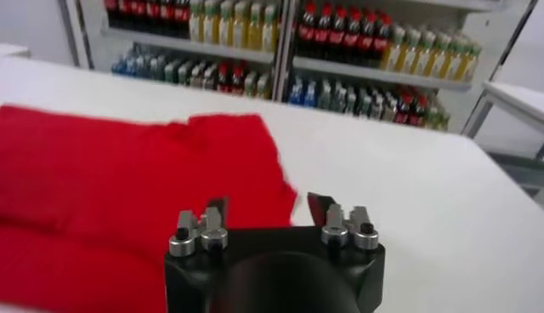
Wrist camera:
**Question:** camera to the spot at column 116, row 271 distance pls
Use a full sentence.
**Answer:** The photo places the spot at column 116, row 271 at a depth of 27.5cm.

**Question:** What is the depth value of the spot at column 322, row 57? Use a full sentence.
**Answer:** The depth of the spot at column 322, row 57 is 139.4cm.

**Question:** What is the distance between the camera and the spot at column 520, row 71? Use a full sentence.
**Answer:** The distance between the lens and the spot at column 520, row 71 is 184.1cm.

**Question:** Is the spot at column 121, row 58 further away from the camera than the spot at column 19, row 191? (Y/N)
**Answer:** Y

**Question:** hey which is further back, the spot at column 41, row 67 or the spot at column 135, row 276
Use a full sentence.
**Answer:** Between the spot at column 41, row 67 and the spot at column 135, row 276, the object deeper in the scene is the spot at column 41, row 67.

